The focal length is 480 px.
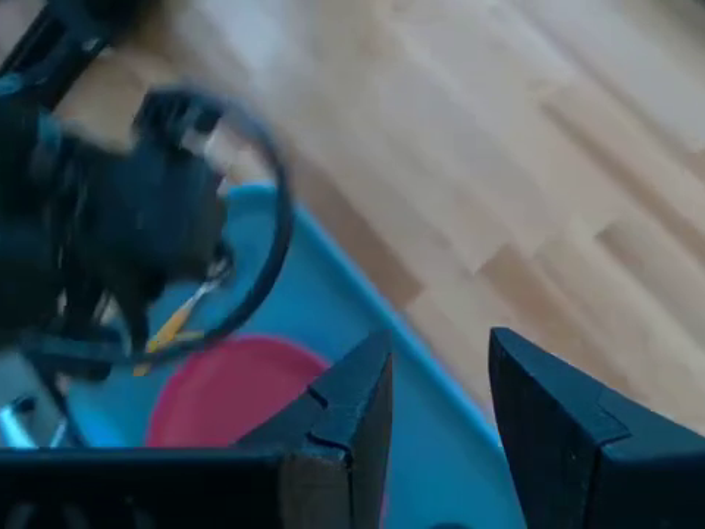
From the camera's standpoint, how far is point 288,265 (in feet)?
1.57

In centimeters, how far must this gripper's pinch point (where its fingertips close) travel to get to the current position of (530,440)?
3.2

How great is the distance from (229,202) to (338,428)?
450mm

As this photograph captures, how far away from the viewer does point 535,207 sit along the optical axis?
0.40 meters

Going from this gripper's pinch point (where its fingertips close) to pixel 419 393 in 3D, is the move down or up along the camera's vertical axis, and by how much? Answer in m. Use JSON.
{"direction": "down", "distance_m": 0.098}

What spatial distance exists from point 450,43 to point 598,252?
0.23 meters

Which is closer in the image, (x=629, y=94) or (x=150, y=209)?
(x=150, y=209)

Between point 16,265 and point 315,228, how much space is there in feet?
0.92

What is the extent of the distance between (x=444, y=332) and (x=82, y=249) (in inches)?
11.26

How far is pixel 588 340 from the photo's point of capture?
379mm

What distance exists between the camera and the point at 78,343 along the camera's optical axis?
10.35 inches

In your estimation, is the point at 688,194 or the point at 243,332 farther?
the point at 243,332

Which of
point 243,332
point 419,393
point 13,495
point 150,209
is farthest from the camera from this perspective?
point 243,332

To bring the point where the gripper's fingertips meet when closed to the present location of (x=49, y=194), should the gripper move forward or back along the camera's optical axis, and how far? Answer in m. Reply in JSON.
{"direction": "forward", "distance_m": 0.126}

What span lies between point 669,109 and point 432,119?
194 millimetres

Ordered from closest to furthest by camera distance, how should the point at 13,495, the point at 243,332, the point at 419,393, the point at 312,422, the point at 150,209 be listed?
the point at 13,495, the point at 312,422, the point at 150,209, the point at 419,393, the point at 243,332

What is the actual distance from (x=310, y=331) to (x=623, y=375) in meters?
0.28

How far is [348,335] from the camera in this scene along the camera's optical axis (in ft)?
1.49

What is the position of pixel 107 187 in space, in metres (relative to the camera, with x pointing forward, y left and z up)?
(0.248, 0.120, 0.038)

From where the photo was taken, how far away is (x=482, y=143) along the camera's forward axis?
41.2cm

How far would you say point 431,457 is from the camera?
0.42 meters

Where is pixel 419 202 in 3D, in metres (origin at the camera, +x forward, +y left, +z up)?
(0.433, -0.062, 0.057)

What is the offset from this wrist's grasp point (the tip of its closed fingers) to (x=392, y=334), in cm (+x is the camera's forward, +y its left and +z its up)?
(32.2, -1.6, -4.4)

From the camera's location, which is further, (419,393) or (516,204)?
(419,393)

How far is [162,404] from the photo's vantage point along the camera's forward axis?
0.49 meters

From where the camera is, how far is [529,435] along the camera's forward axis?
0.08 m

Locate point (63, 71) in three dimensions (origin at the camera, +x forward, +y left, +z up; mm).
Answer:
(574, 326, 219)
